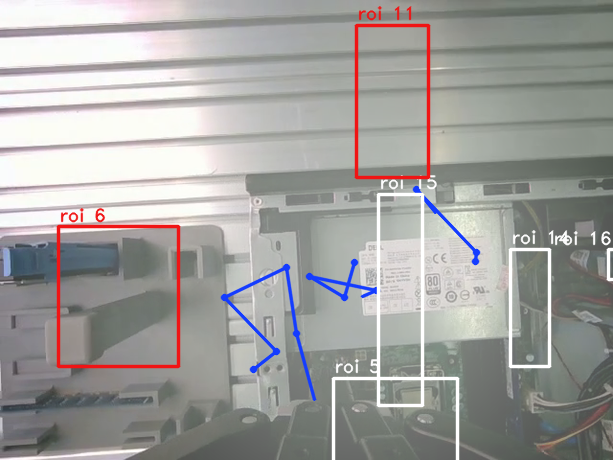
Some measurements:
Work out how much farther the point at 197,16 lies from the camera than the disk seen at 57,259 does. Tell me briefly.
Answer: 132 millimeters more distance.
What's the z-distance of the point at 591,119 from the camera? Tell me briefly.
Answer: I'd say 386 millimeters.
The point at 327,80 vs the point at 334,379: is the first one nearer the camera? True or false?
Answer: False
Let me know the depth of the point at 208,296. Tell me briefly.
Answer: 368 millimeters or so.
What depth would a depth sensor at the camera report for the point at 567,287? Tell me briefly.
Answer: The point at 567,287 sits about 323 millimeters away.
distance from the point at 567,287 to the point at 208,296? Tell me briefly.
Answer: I'd say 323 millimeters.
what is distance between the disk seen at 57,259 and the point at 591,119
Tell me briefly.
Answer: Roughly 497 millimeters in a straight line.
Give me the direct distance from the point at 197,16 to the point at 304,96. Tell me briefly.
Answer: I'd say 135 millimeters.
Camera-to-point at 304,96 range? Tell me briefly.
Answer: Somewhere near 381 millimeters.
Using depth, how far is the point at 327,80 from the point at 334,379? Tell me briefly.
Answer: It's about 314 millimeters.
